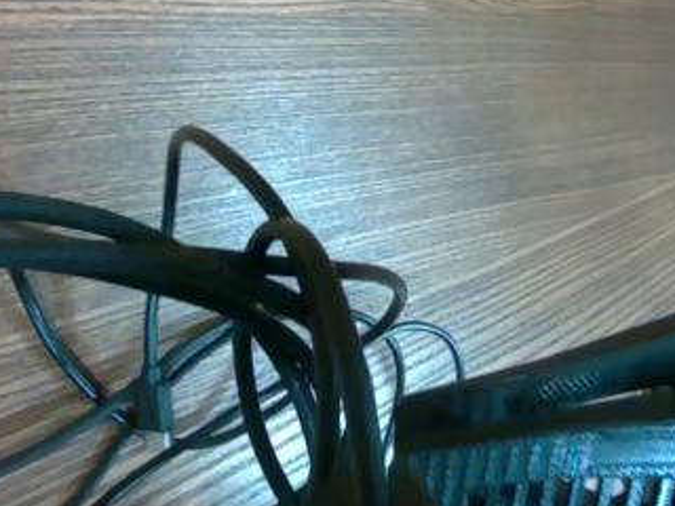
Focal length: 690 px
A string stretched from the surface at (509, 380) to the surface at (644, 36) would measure 38cm.
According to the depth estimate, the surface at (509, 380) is 14cm from the camera.
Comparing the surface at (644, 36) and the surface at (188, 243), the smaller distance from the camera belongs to the surface at (188, 243).
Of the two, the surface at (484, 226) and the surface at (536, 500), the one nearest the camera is the surface at (536, 500).
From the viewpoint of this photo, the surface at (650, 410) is 11cm away.
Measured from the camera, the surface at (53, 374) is 19cm away.
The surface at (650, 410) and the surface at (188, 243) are 15cm apart.
